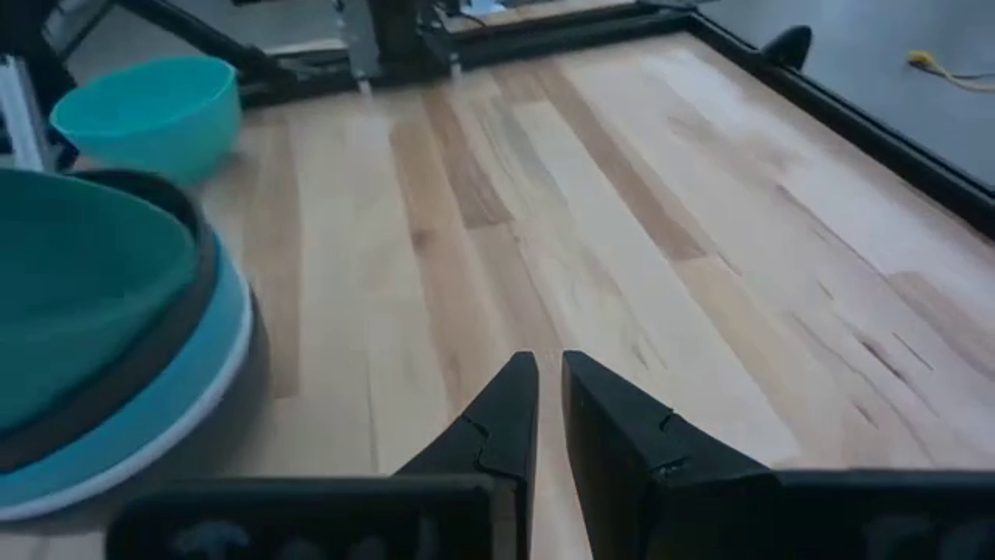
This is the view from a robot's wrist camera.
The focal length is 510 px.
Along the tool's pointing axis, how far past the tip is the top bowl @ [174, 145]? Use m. Around 0.336 meters.
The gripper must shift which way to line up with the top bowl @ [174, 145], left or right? Left.
